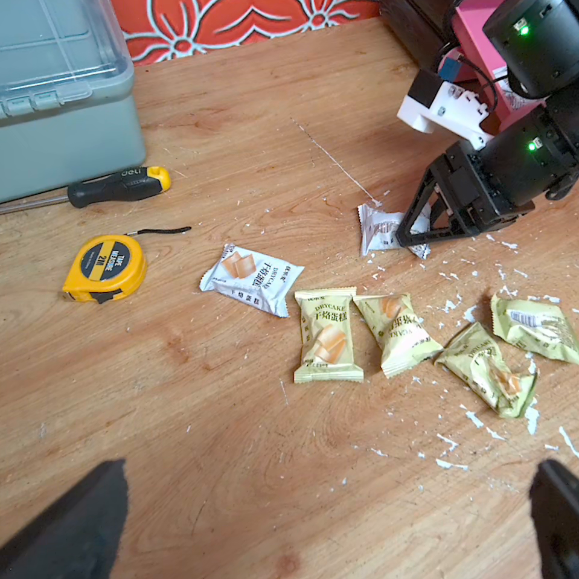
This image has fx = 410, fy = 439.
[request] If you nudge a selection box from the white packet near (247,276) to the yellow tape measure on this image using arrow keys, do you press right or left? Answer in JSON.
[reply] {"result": "left"}
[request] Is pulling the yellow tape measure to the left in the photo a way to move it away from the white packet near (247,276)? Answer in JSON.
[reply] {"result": "yes"}
